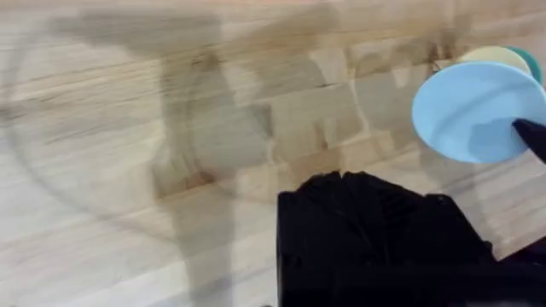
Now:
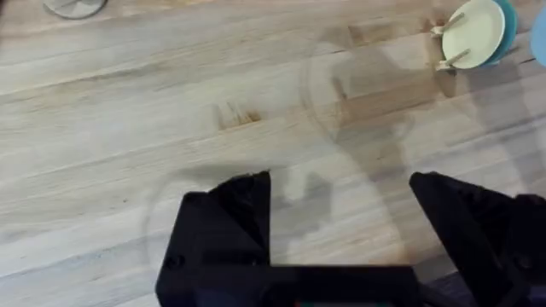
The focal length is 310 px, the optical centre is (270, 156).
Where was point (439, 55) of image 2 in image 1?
hidden
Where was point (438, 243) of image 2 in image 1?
hidden
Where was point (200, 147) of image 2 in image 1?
[128, 225]
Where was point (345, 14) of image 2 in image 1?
[343, 30]
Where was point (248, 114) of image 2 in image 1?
[201, 174]
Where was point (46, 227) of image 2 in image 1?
out of view
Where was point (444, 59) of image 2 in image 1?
hidden
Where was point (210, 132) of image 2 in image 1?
[144, 202]
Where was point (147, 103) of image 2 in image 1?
[33, 164]
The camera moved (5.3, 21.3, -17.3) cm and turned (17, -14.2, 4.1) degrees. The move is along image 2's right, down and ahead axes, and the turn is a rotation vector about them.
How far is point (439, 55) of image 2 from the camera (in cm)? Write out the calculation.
Same point in image 1: hidden, so can't triangulate
Estimated depth ≈ 60.5 cm
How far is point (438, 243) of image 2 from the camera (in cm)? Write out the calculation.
Same point in image 1: hidden, so can't triangulate
Estimated depth ≈ 56.7 cm
